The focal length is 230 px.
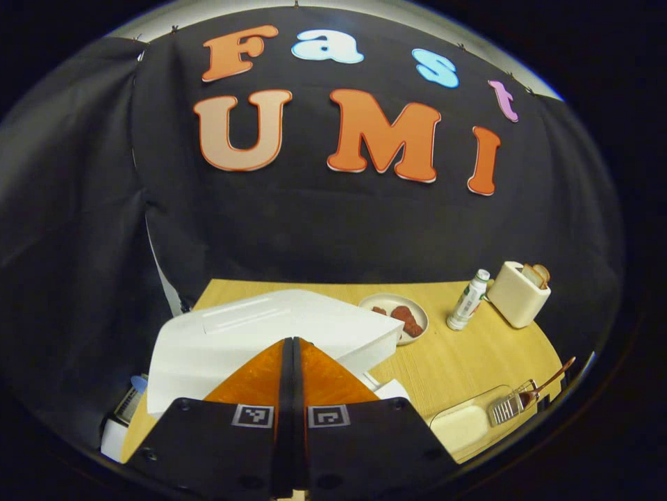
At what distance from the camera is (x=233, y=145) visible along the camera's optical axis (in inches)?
22.15

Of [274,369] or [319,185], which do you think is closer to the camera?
[274,369]

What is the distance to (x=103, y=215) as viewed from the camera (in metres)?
0.407

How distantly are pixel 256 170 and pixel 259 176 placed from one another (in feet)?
0.076

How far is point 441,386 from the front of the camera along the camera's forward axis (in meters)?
0.339

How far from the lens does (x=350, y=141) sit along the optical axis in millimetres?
578

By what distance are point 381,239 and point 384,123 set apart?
0.425m

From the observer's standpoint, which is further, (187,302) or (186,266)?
(187,302)

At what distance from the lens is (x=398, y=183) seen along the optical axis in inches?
25.48

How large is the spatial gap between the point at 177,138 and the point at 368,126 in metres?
0.641

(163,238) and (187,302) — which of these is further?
(187,302)

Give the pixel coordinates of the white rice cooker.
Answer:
(235, 341)

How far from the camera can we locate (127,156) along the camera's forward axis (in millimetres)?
463

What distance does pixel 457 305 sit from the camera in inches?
20.47

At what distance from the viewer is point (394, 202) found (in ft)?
2.223

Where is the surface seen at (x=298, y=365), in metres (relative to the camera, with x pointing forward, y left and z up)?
(0.110, 0.017, -0.075)

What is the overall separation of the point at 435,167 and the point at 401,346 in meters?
0.601

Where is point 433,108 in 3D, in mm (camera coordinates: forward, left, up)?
(529, -362, 511)
